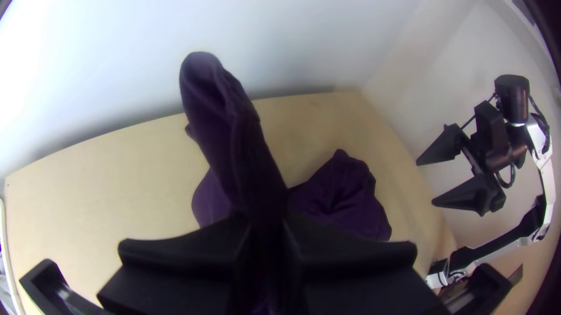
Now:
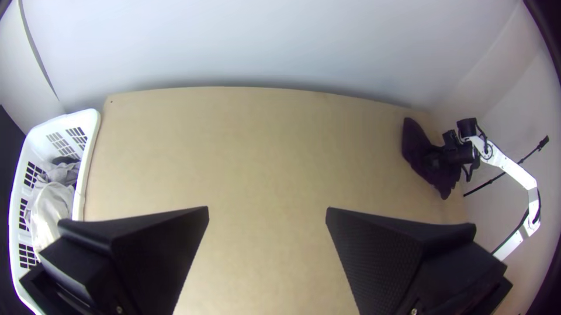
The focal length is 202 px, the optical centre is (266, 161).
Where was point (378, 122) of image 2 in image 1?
[291, 122]
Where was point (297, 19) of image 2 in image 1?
[154, 27]
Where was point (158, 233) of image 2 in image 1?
on the gripper
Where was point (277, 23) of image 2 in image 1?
[131, 39]
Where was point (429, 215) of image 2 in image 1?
hidden
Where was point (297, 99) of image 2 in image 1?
[173, 128]
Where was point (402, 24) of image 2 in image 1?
out of view
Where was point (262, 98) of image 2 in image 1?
[131, 140]
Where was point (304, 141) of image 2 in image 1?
[185, 185]
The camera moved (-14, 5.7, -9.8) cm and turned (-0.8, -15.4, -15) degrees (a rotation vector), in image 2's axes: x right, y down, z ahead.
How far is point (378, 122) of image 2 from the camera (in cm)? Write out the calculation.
In image 1: (291, 122)
Lens distortion: too large to triangulate
Estimated depth: about 55.0 cm
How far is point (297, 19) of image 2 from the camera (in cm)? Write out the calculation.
In image 1: (154, 27)
Lens distortion: too large to triangulate
Estimated depth: about 41.3 cm
